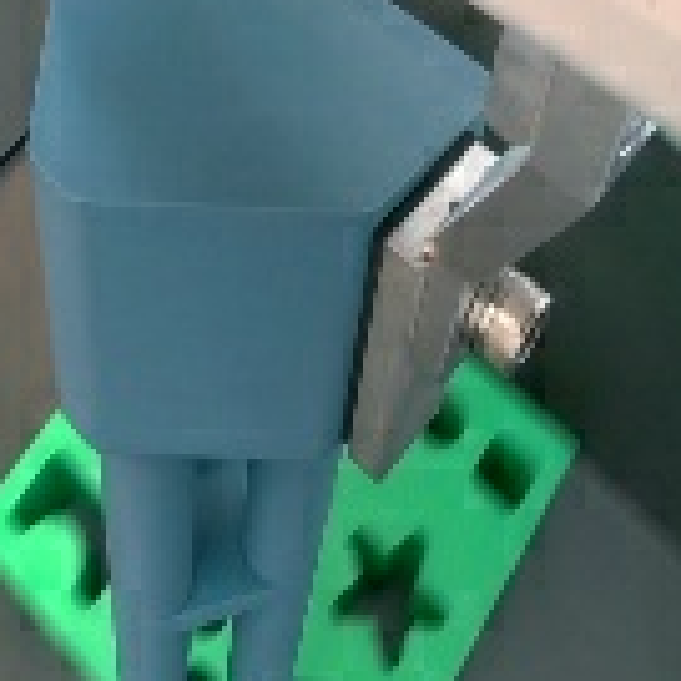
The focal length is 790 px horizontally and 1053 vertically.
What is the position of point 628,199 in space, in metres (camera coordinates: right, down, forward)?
(0.136, -0.050, 0.410)

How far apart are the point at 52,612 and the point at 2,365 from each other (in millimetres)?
157

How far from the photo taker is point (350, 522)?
1.348 ft

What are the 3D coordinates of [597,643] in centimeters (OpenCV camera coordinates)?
(14.0, 12.6, 45.1)

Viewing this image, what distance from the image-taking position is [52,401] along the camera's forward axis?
0.475 m

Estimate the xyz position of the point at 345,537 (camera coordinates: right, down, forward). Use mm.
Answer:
(2, 76, 408)

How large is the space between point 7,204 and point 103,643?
10.58 inches

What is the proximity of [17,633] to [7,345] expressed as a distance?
145 mm

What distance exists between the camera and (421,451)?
16.92 inches

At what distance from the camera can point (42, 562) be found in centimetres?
38.5

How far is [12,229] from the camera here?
522 millimetres

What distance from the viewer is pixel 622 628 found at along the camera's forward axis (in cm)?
45.6

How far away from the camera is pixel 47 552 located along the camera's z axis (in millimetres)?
387

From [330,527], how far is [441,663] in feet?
0.242

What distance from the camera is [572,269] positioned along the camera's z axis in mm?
447

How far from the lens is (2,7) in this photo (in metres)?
0.536
